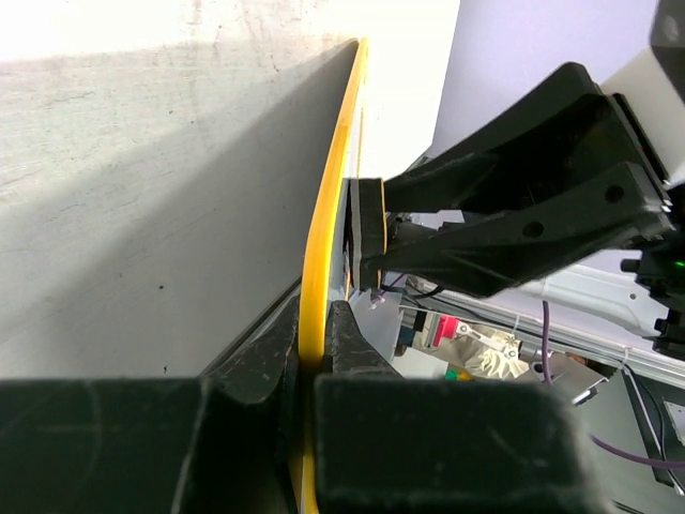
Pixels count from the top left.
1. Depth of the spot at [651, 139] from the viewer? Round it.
18 cm
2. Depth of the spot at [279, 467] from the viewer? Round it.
7 cm
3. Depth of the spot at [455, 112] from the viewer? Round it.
76 cm
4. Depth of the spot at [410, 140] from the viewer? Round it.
58 cm
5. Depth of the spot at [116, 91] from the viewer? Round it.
14 cm
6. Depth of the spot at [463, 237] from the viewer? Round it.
20 cm
